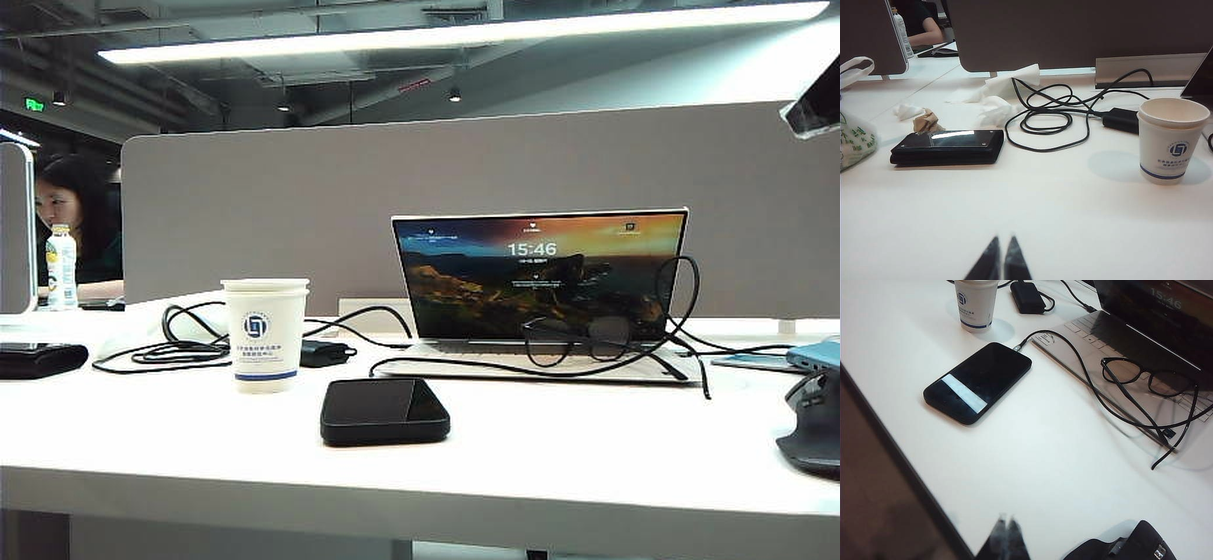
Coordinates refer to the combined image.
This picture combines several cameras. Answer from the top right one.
- the black wallet-like case at column 948, row 147 longest dimension (m): 0.181
- the black wallet-like case at column 948, row 147 depth from viewpoint (m): 0.427
